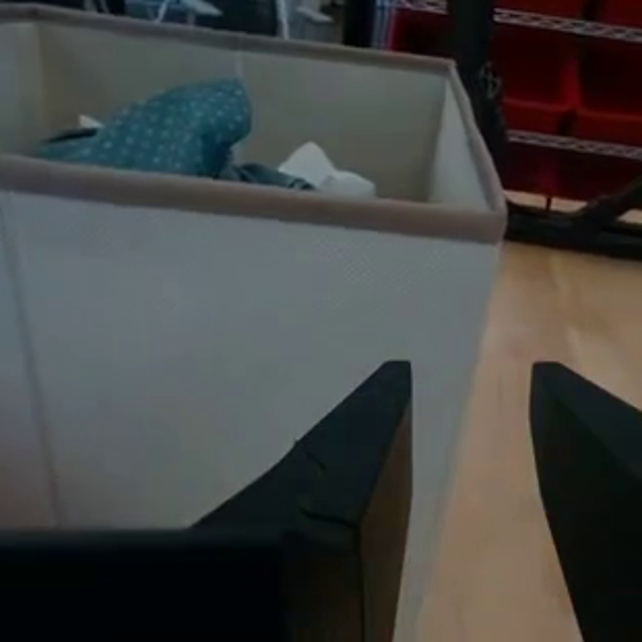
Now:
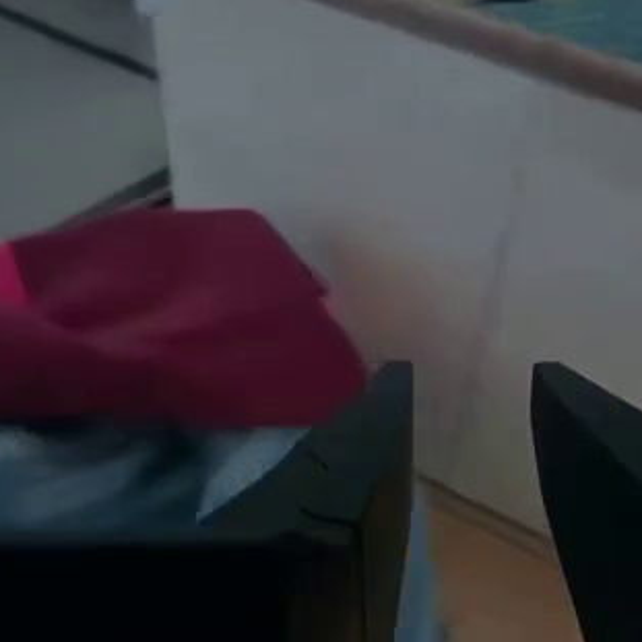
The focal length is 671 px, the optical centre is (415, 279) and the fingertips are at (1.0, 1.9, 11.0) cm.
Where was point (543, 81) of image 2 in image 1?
out of view
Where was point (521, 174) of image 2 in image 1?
[14, 277]
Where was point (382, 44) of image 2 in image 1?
out of view
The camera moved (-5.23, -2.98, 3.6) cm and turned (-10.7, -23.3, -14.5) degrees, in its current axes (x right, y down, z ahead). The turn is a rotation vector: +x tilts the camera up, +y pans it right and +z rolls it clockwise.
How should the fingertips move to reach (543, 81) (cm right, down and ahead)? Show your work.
Match in image 1: out of view, so can't triangulate
Depth ≈ 16.2 cm
Right of the camera = (x - centre x) * depth / focal length = (543 - 415) * 16.2 / 671 = 3.1 cm
Down from the camera = (y - centre y) * depth / focal length = (81 - 279) * 16.2 / 671 = -4.8 cm
Offset = (right, down, depth) - fingertips = (3.1, -4.8, 16.2) - (1.0, 1.9, 11.0) = (2.1, -6.7, 5.2) cm
Between the fingers? no
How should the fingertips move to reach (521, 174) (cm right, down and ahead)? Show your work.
Match in image 1: (14, 277)
Lens distortion: small
Corrected for the turn = (14, 277) rotated by (10.7, 23.3, 14.5) degrees = (344, 100)
Disparity in x = 344 - 521 = -177 px
Pixels from centre = 344 - 415 = -71 px
Depth = (focal length * move right - pixels from centre * move ahead) / disparity = (671 * (-5.23) - (-71) * 3.6) / (-177) = (-3509.33 - (-255.6)) / (-177) = -3253.73 / (-177) = 18.4 cm
Right of the camera = (x - centre x) * depth / focal length = (521 - 415) * 18.4 / 671 = 2.9 cm
Down from the camera = (y - centre y) * depth / focal length = (174 - 279) * 18.4 / 671 = -2.9 cm
Offset = (right, down, depth) - fingertips = (2.9, -2.9, 18.4) - (1.0, 1.9, 11.0) = (1.9, -4.8, 7.4) cm
Between the fingers? no
